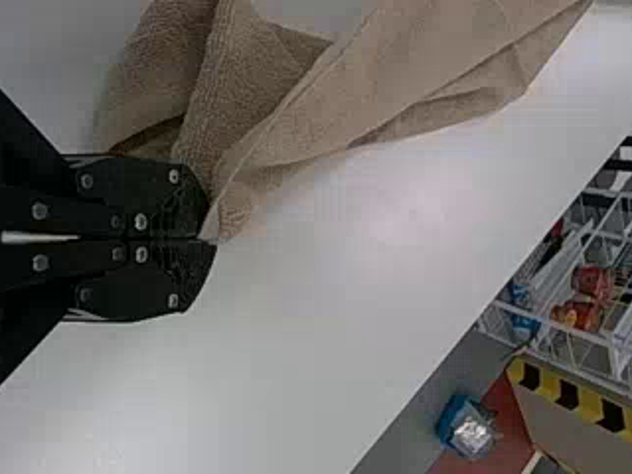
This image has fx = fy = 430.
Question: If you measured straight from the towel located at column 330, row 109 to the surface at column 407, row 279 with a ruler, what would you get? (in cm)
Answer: About 17.6cm

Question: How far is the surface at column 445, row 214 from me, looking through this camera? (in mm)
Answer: About 408mm

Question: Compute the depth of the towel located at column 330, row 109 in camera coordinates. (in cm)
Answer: About 30.7cm

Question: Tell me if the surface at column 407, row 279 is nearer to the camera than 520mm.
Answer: Yes

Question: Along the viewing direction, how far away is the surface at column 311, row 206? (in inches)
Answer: About 12.8in

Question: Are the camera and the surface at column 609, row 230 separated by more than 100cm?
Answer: Yes

